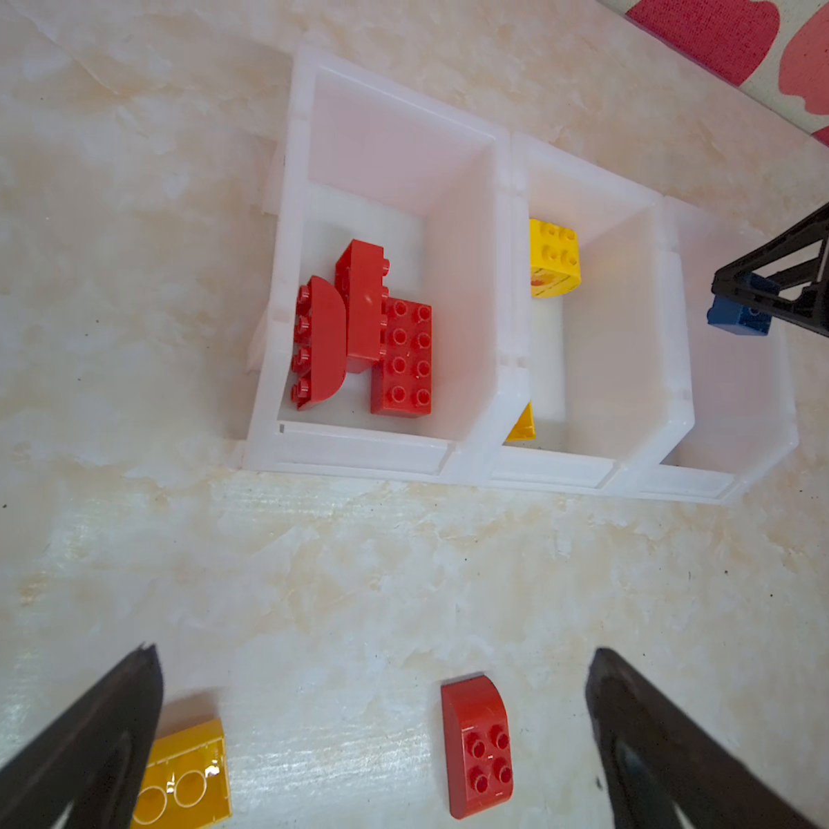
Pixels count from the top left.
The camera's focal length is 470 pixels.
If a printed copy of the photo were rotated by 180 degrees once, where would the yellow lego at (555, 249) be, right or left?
left
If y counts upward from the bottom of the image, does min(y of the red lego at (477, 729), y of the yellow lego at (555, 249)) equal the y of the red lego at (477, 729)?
yes
